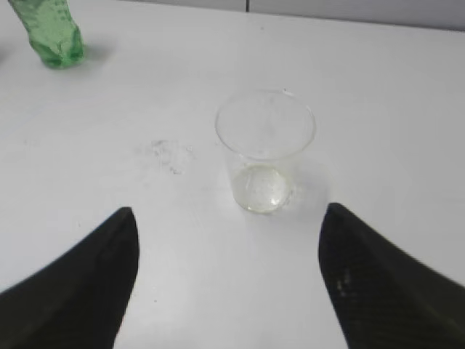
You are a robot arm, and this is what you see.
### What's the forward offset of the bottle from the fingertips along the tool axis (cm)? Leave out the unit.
35.2

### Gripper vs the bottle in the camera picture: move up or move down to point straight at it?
up

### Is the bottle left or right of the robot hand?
left

